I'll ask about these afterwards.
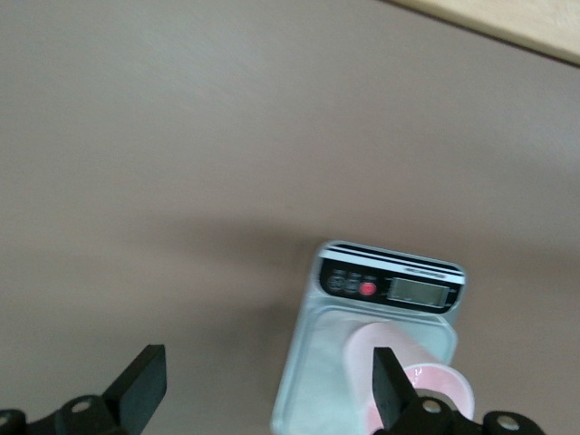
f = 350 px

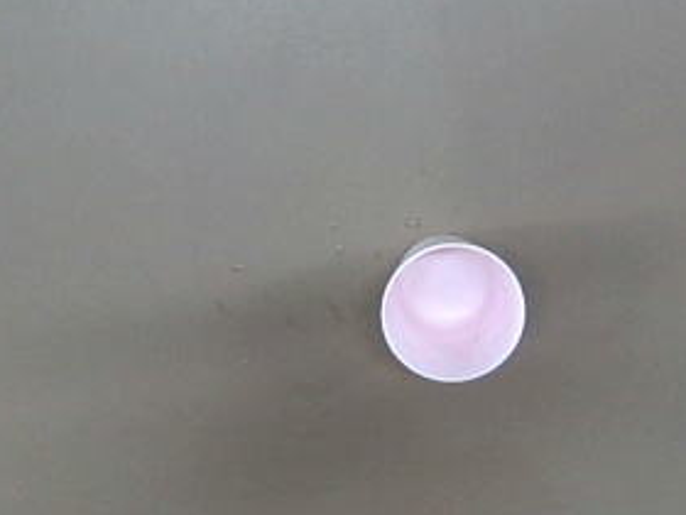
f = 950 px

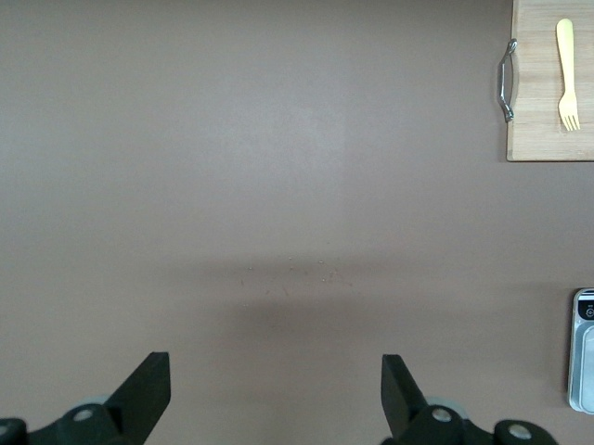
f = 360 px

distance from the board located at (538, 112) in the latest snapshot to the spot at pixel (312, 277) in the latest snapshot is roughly 424 mm
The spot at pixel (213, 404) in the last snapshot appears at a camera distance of 593 mm.
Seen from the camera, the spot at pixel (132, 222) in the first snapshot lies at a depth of 297 mm.
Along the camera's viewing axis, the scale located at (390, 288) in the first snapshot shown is 311 mm out.
